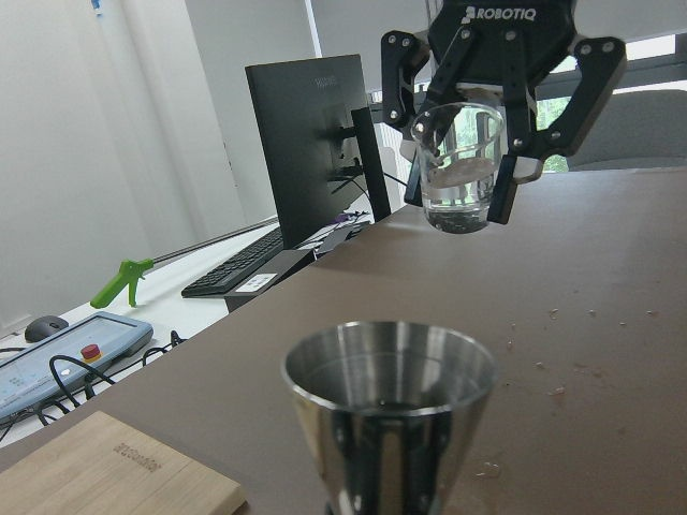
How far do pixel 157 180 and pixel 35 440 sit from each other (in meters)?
2.19

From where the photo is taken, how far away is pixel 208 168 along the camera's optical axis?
2403mm

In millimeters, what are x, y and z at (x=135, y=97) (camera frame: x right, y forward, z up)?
(-993, 2378, 780)

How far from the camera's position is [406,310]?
0.66 meters

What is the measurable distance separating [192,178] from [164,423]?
2122mm

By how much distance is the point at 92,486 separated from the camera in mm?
427

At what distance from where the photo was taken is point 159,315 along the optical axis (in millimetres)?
1077

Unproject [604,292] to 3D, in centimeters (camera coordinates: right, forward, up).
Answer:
(31.3, 59.9, -3.8)

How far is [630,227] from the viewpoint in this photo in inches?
30.11

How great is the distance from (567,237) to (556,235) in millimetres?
21

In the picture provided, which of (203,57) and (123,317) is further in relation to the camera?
(203,57)

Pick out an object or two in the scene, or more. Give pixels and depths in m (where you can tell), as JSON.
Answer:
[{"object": "cup", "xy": [461, 163], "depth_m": 0.259}, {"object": "jigger", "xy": [389, 412]}]

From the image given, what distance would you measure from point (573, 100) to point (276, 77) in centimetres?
69.5

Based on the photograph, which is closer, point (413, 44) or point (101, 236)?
point (413, 44)

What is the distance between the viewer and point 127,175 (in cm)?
265.6

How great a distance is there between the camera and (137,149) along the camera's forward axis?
2.53m

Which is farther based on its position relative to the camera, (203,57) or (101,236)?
(101,236)

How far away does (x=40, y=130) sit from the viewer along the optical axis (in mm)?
2314
